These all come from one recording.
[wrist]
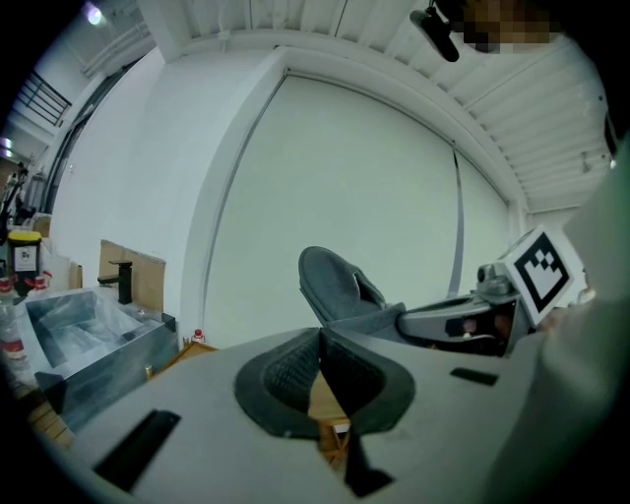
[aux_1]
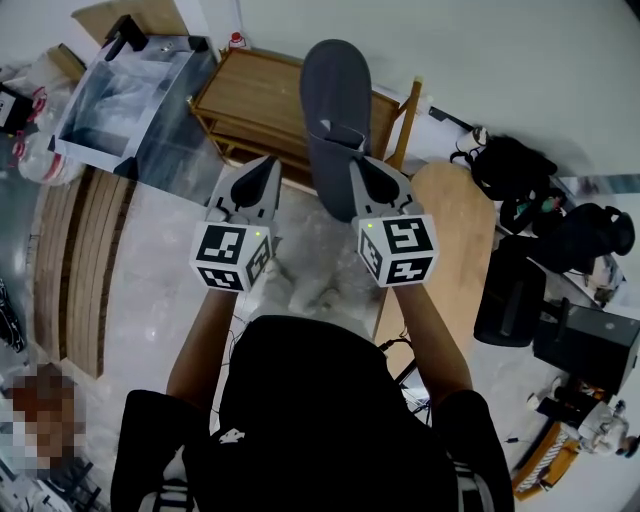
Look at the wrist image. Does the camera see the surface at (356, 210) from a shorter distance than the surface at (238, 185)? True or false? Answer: false
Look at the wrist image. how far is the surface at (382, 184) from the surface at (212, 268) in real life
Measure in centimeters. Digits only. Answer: 108.2
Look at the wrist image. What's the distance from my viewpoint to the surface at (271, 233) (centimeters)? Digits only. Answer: 70.5
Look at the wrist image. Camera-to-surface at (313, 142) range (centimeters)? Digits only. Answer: 77.1
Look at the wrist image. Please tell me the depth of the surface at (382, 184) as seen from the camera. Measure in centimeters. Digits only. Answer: 84.7
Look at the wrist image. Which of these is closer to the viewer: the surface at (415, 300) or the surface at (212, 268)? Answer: surface at (212, 268)
